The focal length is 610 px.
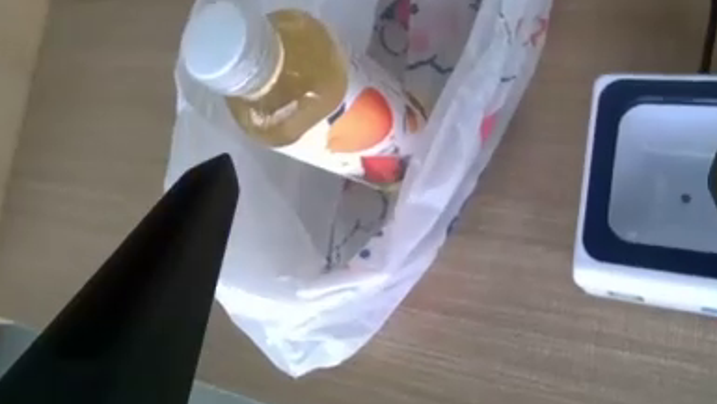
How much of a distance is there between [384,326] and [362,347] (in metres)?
0.020

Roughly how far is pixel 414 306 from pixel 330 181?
0.351 ft

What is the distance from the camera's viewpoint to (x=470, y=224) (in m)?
0.368

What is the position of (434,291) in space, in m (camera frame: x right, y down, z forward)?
(0.047, 0.055, 0.369)

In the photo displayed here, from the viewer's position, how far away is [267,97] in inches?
11.30

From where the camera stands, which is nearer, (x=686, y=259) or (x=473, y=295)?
(x=686, y=259)

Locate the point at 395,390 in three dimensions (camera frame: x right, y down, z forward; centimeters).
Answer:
(2.3, 11.5, 36.7)

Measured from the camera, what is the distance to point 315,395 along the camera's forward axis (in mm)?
395

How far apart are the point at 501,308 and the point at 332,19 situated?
22.5 cm

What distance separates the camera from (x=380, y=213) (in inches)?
15.55

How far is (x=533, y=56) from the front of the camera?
1.188 ft

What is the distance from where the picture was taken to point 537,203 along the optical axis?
1.147ft

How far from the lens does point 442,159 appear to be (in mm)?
318

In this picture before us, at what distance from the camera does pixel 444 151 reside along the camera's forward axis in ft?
1.040

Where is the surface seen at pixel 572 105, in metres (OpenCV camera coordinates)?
(0.129, -0.059, 0.353)

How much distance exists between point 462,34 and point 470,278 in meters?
0.160

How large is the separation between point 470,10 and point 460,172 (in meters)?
0.122

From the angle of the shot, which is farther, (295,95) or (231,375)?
(231,375)

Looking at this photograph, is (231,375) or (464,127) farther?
(231,375)

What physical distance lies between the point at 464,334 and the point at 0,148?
51.3cm

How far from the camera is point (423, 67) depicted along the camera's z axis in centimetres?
40.2
